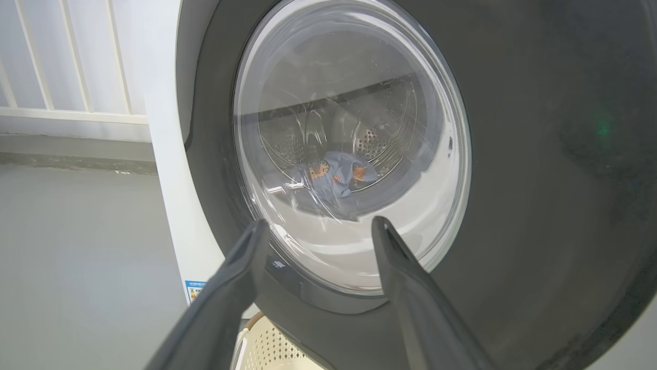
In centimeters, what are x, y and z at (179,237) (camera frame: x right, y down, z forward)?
(-26.4, 9.3, 46.7)

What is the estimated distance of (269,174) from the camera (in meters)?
0.43

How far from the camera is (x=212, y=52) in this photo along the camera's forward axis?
0.31m

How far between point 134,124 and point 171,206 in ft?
2.69

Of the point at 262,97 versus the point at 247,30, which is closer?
the point at 247,30

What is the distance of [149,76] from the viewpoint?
348 mm

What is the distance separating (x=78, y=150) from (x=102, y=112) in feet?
0.61

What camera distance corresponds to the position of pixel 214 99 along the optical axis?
0.34 meters

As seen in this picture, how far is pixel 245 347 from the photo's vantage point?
1.405ft

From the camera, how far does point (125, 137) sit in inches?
43.55

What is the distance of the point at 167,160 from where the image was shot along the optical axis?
40.4cm

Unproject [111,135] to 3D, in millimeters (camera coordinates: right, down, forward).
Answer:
(-933, -212, 1097)

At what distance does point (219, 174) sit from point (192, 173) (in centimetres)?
4.2

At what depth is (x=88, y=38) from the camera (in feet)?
2.90

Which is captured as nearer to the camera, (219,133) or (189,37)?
(189,37)

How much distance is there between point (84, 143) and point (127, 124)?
0.651 feet

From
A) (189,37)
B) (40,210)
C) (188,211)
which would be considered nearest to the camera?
(189,37)

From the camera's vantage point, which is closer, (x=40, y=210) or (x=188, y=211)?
(x=188, y=211)

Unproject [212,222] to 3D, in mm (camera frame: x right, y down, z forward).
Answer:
(-186, 61, 424)

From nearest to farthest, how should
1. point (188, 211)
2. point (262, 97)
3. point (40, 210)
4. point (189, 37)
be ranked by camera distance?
point (189, 37)
point (262, 97)
point (188, 211)
point (40, 210)

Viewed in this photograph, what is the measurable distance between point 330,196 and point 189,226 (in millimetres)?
252

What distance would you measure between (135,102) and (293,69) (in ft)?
3.22

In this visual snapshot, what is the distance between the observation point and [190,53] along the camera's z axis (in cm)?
30.3
